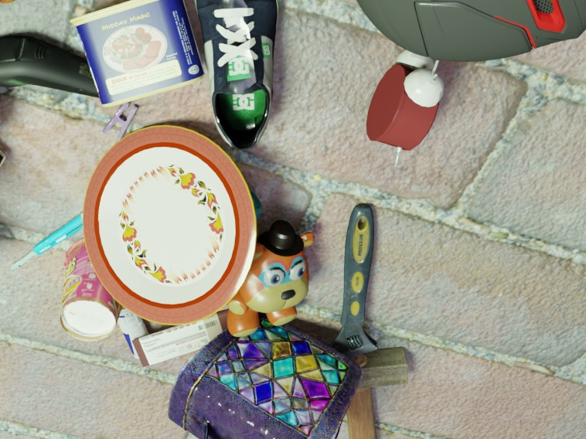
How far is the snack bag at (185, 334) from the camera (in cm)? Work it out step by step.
Opposite edges: (136, 353), (226, 324)
Real size parallel to the image plane ≈ 13.2 cm
Size in the image = √((226 − 136)² + (353 − 324)²) = 95 px
Focal length ≈ 710 px
Depth = focal length × real size ÷ size in the image = 710 × 13.2 ÷ 95 = 98.7 cm
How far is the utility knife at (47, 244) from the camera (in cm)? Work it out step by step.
Opposite edges: (11, 269), (83, 220)
Real size parallel to the image plane ≈ 11.2 cm
Size in the image = √((83 − 11)² + (269 − 220)²) = 87 px
Depth = focal length × real size ÷ size in the image = 710 × 11.2 ÷ 87 = 91.4 cm
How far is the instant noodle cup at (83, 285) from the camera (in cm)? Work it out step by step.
Opposite edges: (83, 239), (75, 338)
Real size parallel to the image plane ≈ 12.6 cm
Size in the image = √((83 − 75)² + (338 − 239)²) = 99 px
Depth = focal length × real size ÷ size in the image = 710 × 12.6 ÷ 99 = 90.4 cm
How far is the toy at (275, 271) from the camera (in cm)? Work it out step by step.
Opposite edges: (288, 222), (236, 336)
Real size parallel to the image plane ≈ 15.8 cm
Size in the image = √((288 − 236)² + (336 − 222)²) = 125 px
Depth = focal length × real size ÷ size in the image = 710 × 15.8 ÷ 125 = 89.7 cm
